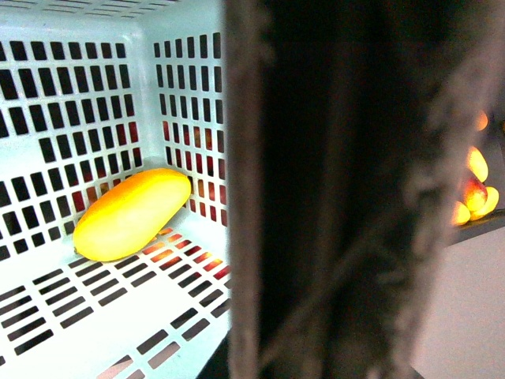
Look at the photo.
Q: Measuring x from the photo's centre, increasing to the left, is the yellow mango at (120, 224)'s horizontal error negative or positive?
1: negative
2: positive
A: 2
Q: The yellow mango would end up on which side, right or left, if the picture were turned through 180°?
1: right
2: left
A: 1
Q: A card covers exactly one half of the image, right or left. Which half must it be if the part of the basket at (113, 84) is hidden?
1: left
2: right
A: 1
